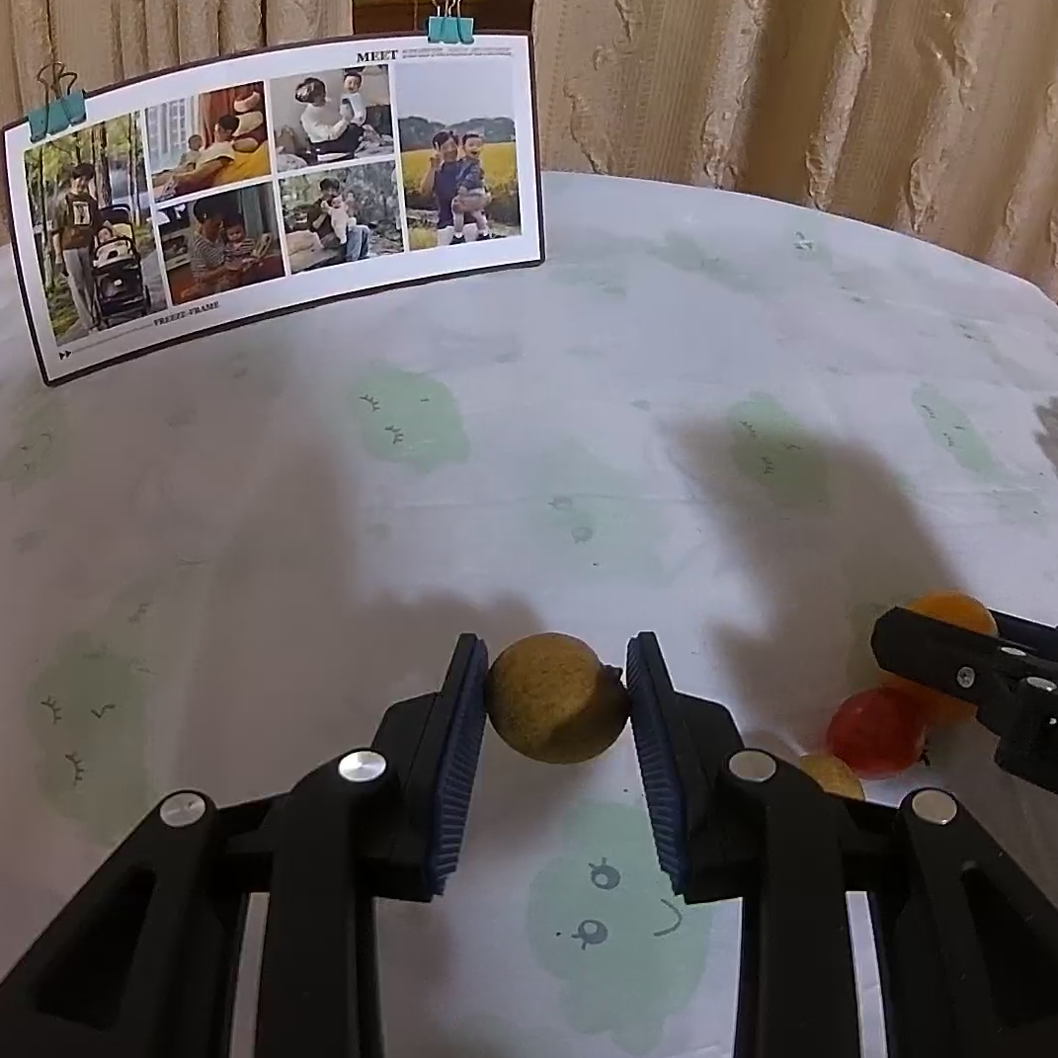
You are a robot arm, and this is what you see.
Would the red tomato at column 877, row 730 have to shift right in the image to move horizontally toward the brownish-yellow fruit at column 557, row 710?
no
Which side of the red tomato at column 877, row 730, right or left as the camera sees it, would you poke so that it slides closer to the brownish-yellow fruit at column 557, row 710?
right
